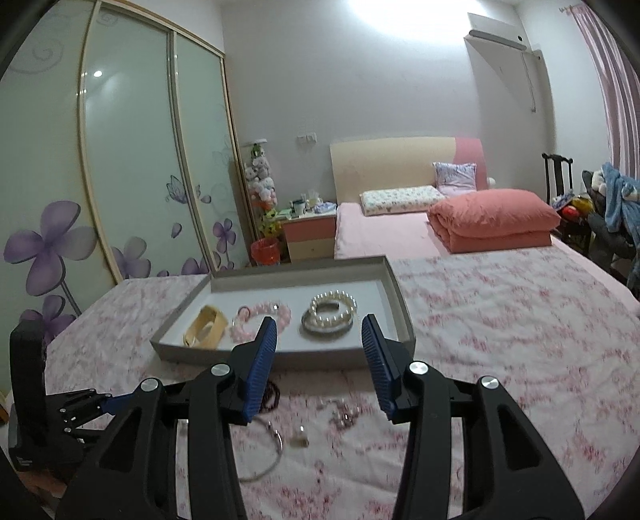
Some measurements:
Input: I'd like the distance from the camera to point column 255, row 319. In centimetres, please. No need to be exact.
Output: 34
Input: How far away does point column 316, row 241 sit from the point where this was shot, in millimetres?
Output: 2077
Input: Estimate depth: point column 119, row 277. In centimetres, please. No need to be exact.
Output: 83
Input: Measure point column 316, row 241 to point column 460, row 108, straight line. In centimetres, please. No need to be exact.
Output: 191
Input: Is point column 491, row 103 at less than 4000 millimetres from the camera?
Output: Yes.
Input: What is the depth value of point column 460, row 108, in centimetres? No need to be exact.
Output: 174
